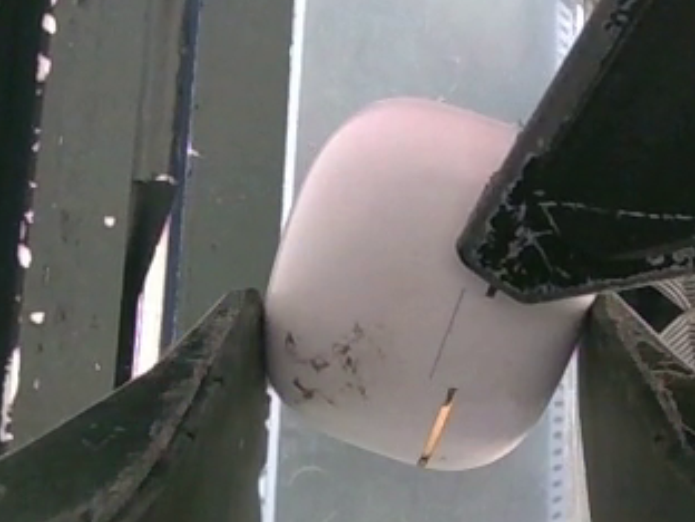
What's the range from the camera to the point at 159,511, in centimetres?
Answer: The estimated depth of the point at 159,511 from the camera is 8.0 centimeters.
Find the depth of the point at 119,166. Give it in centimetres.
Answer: Relative to the camera, the point at 119,166 sits at a depth of 30.6 centimeters.
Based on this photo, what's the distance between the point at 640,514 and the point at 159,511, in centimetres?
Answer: Going straight from the point at 640,514 to the point at 159,511 covers 4.6 centimeters.
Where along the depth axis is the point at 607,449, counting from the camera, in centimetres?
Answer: In this image, the depth of the point at 607,449 is roughly 11.0 centimeters.
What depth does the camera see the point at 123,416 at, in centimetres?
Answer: The point at 123,416 lies at roughly 9.7 centimeters from the camera.
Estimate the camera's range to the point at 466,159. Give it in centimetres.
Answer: The scene depth at the point at 466,159 is 12.5 centimeters.
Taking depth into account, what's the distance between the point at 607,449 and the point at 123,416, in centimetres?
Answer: A straight line from the point at 607,449 to the point at 123,416 would be 5.4 centimeters long.
